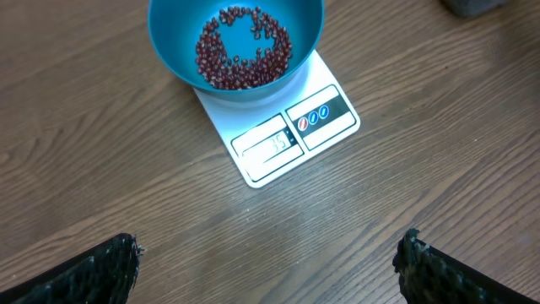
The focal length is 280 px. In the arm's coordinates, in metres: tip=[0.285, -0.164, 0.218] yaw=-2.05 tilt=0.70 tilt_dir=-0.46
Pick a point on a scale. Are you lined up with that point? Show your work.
Scale: at (254, 172)
Spot straight below the gripper: (272, 230)
Error right in the picture ~ -0.022 m
Error up in the picture ~ 0.063 m
Picture right, in the arm's axes = (cos(yaw), sin(yaw)) = (cos(-2.05), sin(-2.05)) = (-0.461, -0.887)
Picture up, in the arm's axes = (-sin(yaw), cos(yaw)) = (0.887, -0.461)
Move = error right * picture right + error up * picture up = -0.022 * (-0.461, -0.887) + 0.063 * (0.887, -0.461) = (0.066, -0.010) m
Goal = tip + move = (0.285, -0.164) + (0.066, -0.010) = (0.351, -0.174) m
Distance to move = sqrt(0.066**2 + (-0.010)**2) = 0.067 m
Lined up (within 0.02 m)? 0.067 >= 0.02, so no
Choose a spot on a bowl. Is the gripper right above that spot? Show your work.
Bowl: at (170, 26)
Spot straight below the gripper: (272, 230)
Error right in the picture ~ -0.108 m
Error up in the picture ~ 0.205 m
Picture right, in the arm's axes = (cos(yaw), sin(yaw)) = (cos(-2.05), sin(-2.05)) = (-0.461, -0.887)
Picture up, in the arm's axes = (-sin(yaw), cos(yaw)) = (0.887, -0.461)
Move = error right * picture right + error up * picture up = -0.108 * (-0.461, -0.887) + 0.205 * (0.887, -0.461) = (0.232, 0.001) m
Goal = tip + move = (0.285, -0.164) + (0.232, 0.001) = (0.517, -0.163) m
Distance to move = sqrt(0.232**2 + 0.001**2) = 0.232 m
Lined up (within 0.02 m)? 0.232 >= 0.02, so no
